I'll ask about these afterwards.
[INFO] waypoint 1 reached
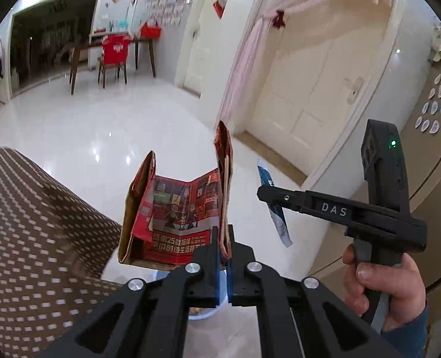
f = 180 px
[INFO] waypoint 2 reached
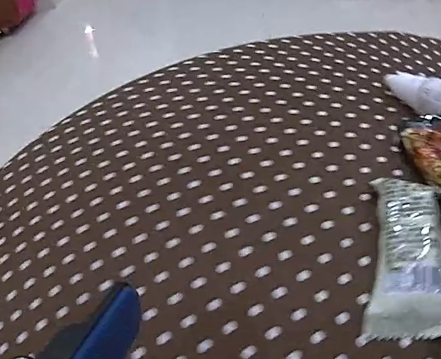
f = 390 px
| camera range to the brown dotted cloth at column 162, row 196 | 0.21 meters. |
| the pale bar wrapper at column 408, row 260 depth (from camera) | 0.15 meters. |
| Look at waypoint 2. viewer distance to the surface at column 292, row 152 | 0.21 meters. |
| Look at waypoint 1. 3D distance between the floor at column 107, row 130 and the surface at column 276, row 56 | 1.66 meters. |
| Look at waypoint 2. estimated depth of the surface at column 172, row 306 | 0.16 meters. |
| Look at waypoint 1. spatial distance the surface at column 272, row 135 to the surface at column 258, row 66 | 0.70 meters. |
